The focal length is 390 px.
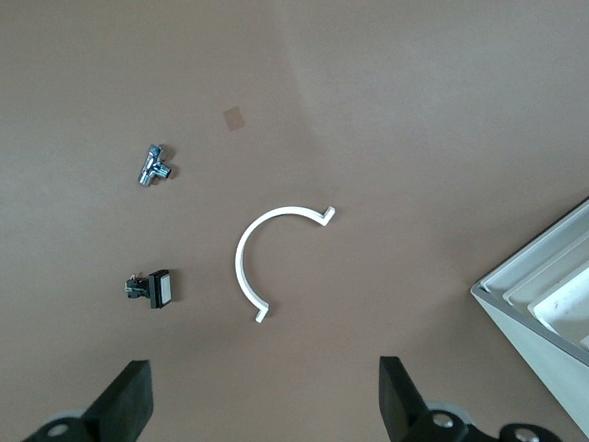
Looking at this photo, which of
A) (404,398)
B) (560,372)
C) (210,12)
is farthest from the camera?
(210,12)

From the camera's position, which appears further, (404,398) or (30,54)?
(30,54)

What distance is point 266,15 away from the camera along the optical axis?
53.2 cm

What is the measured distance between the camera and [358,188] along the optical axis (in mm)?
560

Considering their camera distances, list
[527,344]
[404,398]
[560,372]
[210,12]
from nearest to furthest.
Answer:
[404,398] → [560,372] → [527,344] → [210,12]

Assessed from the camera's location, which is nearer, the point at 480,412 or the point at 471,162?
the point at 471,162

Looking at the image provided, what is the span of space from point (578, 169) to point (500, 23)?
0.239 meters

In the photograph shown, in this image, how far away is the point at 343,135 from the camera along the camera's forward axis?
55.1 centimetres

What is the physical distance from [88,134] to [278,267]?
1.093 feet

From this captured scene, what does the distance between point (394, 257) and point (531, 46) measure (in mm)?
355

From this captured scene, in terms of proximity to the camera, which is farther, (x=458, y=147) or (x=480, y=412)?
(x=480, y=412)

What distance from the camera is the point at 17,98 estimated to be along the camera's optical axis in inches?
21.23

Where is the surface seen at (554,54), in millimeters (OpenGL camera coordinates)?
(368, 235, -542)

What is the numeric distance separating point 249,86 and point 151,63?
14.0 centimetres

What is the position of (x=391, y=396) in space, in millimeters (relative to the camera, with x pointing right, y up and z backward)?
(33, -59, -129)

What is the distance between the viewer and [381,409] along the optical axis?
0.472 ft

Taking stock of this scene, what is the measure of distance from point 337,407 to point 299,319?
0.155 m

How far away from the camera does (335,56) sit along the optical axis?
53.9 cm

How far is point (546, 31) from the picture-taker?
53.9 centimetres

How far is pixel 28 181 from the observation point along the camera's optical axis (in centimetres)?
55.2

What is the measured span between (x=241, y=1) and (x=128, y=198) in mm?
320

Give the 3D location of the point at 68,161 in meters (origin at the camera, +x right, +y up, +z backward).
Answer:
(-0.327, 0.085, -0.550)

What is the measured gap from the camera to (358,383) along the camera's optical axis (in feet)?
1.943
